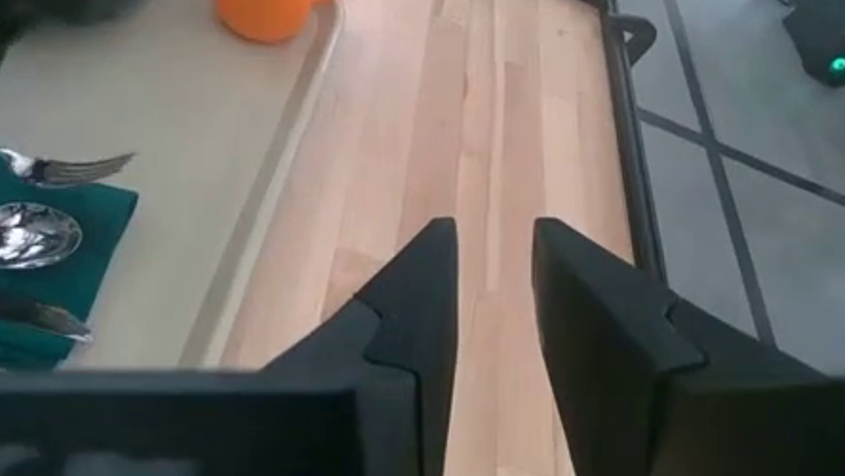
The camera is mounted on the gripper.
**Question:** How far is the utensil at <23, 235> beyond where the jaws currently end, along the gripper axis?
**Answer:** 22.3 cm

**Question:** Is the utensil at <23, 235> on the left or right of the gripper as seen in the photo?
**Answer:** Left

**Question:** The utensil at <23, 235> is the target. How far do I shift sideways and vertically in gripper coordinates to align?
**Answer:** 24.7 cm left / 11.3 cm down

